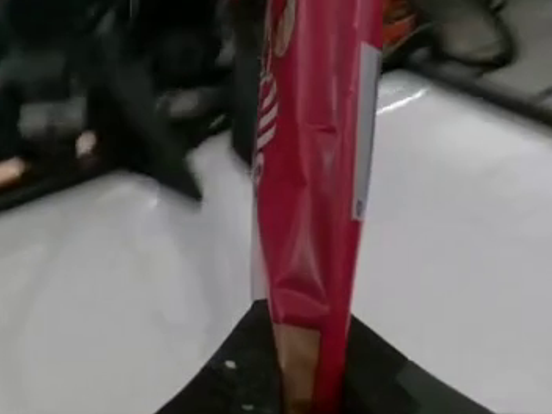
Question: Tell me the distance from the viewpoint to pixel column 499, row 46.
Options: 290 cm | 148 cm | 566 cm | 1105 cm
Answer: 290 cm

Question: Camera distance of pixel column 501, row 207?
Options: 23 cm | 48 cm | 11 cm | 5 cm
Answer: 48 cm

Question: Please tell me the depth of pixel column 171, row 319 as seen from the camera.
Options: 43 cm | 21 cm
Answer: 43 cm

